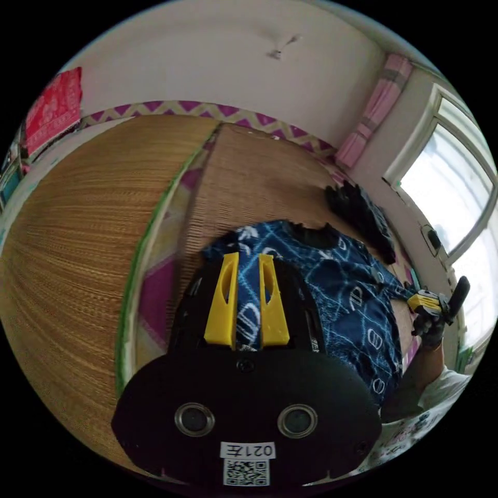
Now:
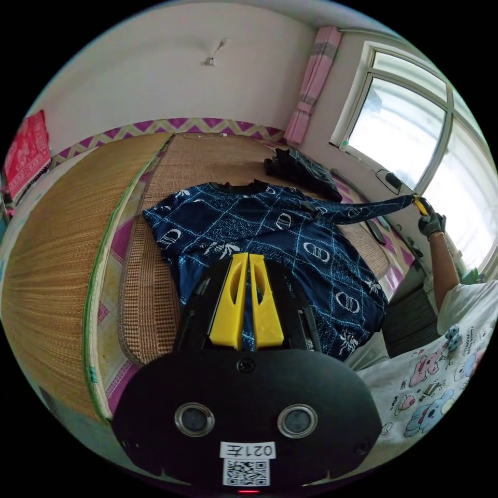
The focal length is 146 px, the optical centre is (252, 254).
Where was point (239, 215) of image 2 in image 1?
[319, 287]
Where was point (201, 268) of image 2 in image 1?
hidden
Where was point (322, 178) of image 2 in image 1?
[384, 232]
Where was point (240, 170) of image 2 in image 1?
[306, 200]
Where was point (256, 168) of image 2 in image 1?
[318, 197]
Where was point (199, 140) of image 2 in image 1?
[250, 139]
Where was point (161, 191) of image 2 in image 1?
[216, 217]
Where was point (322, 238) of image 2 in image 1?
[379, 319]
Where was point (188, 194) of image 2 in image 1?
[255, 235]
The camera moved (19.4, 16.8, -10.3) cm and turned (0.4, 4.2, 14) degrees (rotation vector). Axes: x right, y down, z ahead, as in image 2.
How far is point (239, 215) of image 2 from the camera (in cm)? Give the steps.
Match in image 1: (319, 287)
Lens distortion: too large to triangulate
Depth by eye ≈ 45.3 cm
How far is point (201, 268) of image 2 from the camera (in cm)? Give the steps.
Match in image 1: hidden, so can't triangulate
Depth by eye ≈ 31.2 cm
